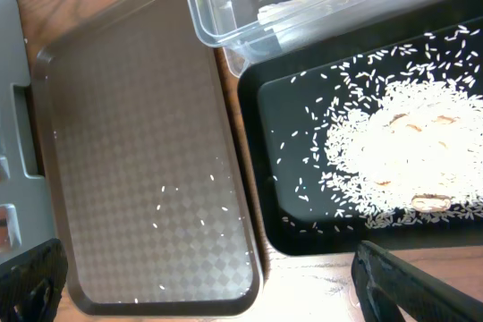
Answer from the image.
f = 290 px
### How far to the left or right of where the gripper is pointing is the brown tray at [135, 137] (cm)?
left: 9.5 centimetres

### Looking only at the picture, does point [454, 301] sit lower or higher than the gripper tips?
lower

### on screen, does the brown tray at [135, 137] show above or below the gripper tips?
above

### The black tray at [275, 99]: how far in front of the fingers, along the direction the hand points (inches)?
9.5 inches

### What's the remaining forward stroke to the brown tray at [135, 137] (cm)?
29.2 centimetres

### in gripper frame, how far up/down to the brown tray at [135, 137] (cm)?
down: 6.2 centimetres

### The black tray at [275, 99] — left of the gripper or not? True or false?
false

